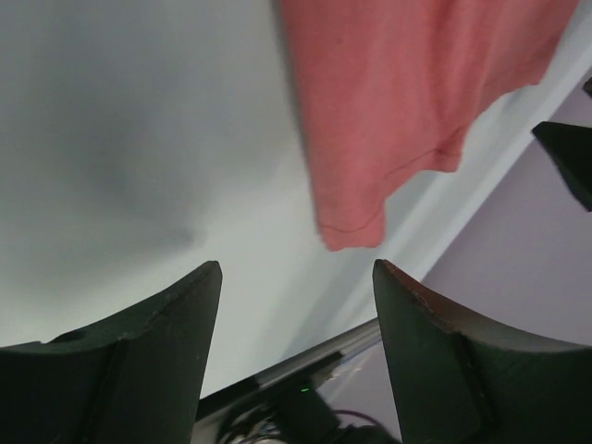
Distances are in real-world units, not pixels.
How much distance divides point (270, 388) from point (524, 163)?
473mm

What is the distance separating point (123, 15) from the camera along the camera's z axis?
8.3cm

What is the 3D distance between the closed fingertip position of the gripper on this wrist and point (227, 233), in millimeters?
35

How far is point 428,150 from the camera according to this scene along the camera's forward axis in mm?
236

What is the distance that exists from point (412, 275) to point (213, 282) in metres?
0.42

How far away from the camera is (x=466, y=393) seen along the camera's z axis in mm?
68

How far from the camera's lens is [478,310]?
58.2 centimetres

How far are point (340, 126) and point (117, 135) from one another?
92 millimetres

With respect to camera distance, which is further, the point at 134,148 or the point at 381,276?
the point at 381,276

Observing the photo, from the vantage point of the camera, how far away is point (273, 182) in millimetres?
160

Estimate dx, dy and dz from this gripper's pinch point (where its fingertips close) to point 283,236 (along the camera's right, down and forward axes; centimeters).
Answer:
(-0.7, -1.1, 4.8)

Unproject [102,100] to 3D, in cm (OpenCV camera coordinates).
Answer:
(-5.0, -3.2, 9.1)

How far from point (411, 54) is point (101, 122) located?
13.3 centimetres

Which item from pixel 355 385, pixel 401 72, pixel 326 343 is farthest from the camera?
pixel 355 385

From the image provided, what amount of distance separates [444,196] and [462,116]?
15.8 cm

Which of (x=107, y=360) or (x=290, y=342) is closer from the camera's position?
(x=107, y=360)

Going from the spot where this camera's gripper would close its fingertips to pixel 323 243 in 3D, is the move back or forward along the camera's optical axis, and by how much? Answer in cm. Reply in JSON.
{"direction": "forward", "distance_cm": 9.1}

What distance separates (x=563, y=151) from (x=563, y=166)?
0.01 meters

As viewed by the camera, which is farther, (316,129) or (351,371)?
(351,371)

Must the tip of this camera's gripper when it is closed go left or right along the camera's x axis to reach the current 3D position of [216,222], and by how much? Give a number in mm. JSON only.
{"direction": "left", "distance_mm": 32}

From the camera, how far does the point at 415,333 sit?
0.10m

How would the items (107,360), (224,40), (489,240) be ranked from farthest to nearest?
(489,240), (224,40), (107,360)

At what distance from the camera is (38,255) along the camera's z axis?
10.5 centimetres

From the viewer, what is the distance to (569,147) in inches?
11.42

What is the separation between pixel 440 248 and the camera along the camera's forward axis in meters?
0.53

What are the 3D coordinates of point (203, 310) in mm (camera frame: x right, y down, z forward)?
(-33, 29, 122)

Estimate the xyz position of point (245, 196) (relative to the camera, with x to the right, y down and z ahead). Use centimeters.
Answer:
(-2.3, -1.2, 15.3)
